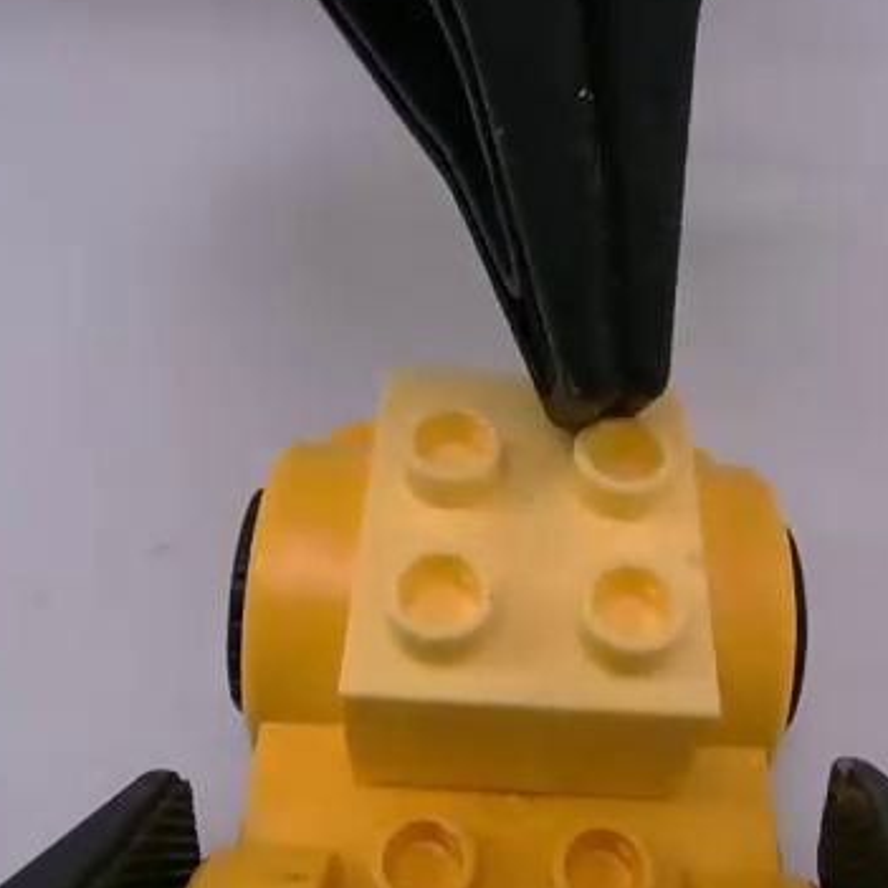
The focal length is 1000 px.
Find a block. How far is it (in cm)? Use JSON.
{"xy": [530, 618], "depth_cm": 8.6}
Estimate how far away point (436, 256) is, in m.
0.18
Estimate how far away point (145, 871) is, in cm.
8.2
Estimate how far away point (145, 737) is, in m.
0.12
